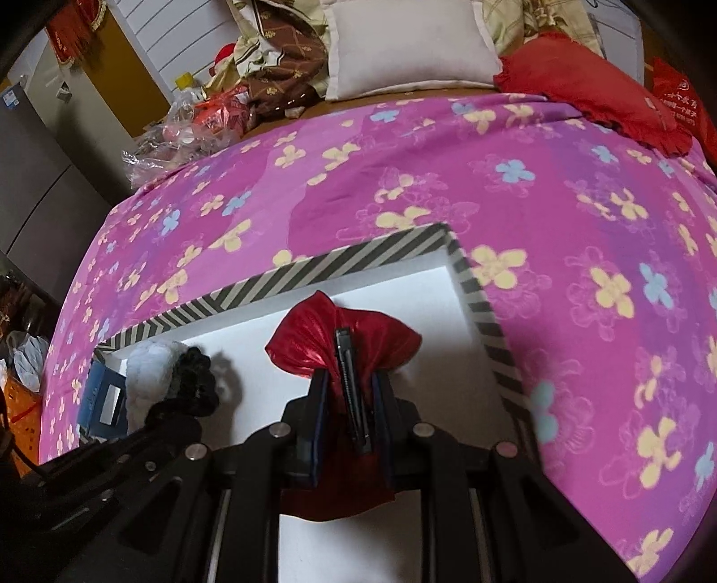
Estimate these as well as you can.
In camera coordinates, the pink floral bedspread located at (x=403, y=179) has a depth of 0.206 metres.
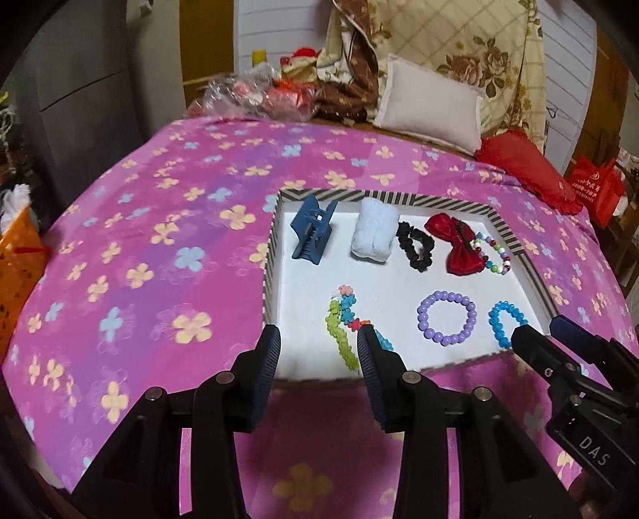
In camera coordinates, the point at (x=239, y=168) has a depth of 0.403 metres.
